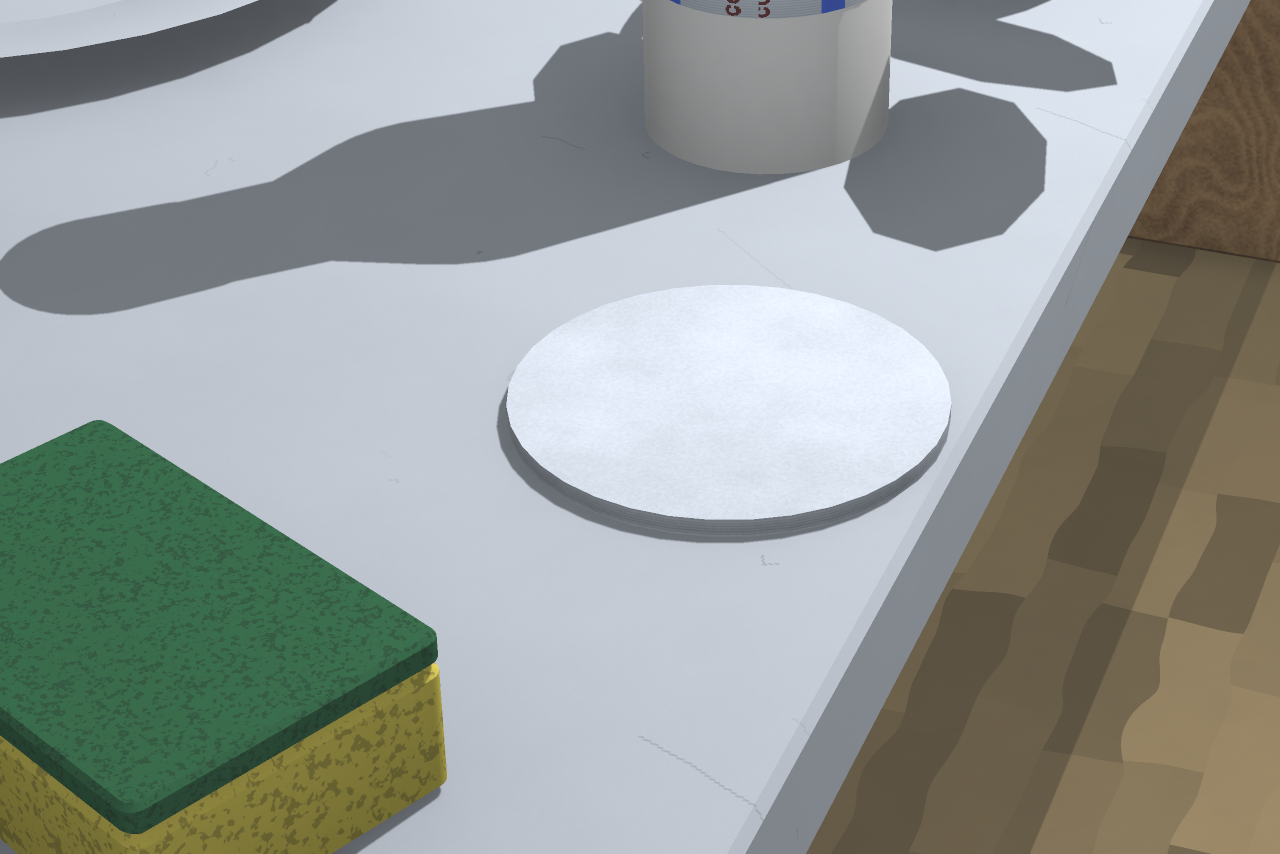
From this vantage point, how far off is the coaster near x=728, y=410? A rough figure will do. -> Estimated at 54 cm.
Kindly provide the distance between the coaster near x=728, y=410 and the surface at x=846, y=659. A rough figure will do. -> About 8 cm apart.
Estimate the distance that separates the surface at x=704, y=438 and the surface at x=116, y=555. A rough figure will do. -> They're about 13 cm apart.
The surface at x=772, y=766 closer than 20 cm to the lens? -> No.
